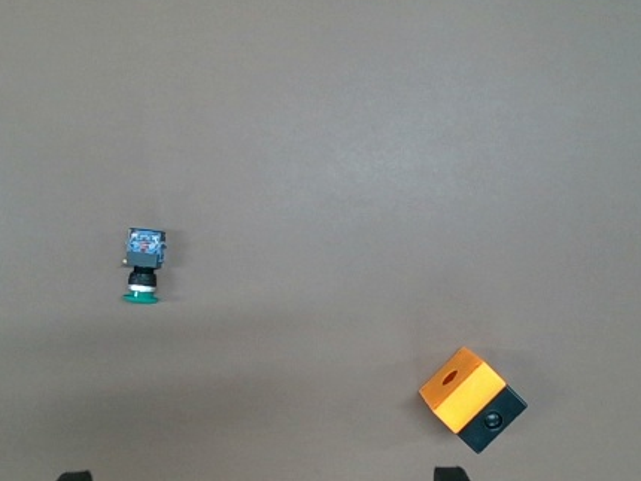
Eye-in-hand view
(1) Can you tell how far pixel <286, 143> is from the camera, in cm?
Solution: That's 62.9 centimetres.
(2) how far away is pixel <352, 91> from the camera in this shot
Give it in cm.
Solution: 62.9 centimetres, roughly.
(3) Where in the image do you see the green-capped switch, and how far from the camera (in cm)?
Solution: <143, 267>, 60.9 centimetres
